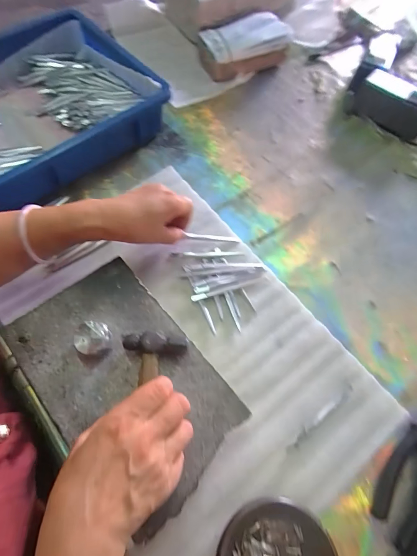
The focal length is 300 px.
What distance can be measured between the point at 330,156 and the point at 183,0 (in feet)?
1.45

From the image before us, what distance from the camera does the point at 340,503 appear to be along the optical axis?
313mm

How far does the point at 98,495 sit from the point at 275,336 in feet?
0.84

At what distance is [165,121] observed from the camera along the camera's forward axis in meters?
0.54

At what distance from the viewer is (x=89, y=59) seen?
21.73 inches

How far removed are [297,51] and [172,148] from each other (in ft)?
1.16

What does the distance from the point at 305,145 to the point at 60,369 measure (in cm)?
50.2

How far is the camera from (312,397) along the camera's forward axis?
35.5 centimetres

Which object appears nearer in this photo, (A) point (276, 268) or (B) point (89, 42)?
(A) point (276, 268)

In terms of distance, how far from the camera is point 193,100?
0.56 metres

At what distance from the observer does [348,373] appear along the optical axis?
0.37 meters

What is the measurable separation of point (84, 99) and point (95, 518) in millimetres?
571

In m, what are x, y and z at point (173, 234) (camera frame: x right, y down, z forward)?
(-0.044, -0.053, 0.374)

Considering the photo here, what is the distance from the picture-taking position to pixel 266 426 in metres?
0.34

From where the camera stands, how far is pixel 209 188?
1.583 feet

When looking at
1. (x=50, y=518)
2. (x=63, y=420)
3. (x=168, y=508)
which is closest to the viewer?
(x=50, y=518)

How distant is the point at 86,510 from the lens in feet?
0.64

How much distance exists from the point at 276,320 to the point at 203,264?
4.77 inches

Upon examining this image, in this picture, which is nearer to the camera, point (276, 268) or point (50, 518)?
point (50, 518)

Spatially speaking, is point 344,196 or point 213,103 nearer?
point 344,196

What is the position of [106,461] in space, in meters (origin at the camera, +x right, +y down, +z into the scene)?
(-0.074, 0.133, 0.211)

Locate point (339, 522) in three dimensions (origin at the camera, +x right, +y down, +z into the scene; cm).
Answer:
(13.1, 24.6, 30.5)

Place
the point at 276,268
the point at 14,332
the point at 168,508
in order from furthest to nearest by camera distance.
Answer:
the point at 276,268, the point at 14,332, the point at 168,508
